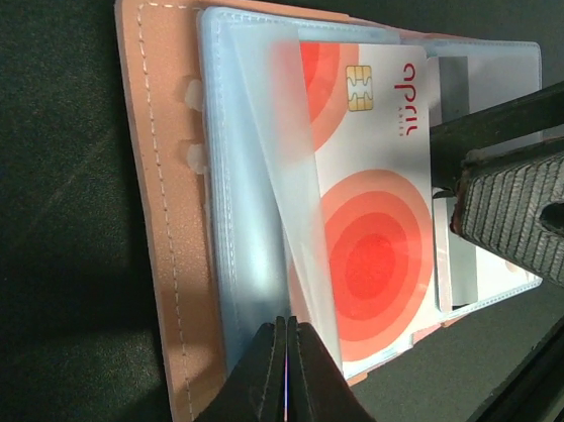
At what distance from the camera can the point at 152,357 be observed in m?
0.088

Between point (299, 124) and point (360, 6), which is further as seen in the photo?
point (360, 6)

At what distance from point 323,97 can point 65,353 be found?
78 millimetres

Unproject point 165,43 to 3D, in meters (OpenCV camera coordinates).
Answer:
(-0.023, -0.033, 0.077)

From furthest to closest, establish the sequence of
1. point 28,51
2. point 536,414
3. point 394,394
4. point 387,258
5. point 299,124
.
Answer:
point 536,414 → point 394,394 → point 387,258 → point 299,124 → point 28,51

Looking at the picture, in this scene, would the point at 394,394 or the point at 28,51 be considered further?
the point at 394,394

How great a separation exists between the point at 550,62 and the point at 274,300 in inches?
7.36

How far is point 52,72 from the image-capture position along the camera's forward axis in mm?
72

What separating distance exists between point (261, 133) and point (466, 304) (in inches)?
3.99

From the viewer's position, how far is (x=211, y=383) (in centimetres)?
9.1

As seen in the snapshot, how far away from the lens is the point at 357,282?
10.8cm

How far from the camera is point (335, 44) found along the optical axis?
9.4 cm

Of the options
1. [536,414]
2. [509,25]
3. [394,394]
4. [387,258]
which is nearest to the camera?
[387,258]

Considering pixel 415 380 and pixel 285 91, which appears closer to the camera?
pixel 285 91

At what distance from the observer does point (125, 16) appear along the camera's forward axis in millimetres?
72

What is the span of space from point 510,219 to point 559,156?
1.5 cm

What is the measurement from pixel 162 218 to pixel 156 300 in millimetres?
17

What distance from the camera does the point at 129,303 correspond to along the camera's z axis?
0.084 m

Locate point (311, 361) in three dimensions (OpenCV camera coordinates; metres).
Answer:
(0.005, 0.027, 0.071)

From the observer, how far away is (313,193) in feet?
0.312

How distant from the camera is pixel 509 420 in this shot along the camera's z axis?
0.203 meters

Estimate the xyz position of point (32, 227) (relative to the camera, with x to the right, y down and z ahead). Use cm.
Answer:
(-4.6, 0.3, 7.3)

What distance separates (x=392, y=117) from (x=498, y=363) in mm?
138
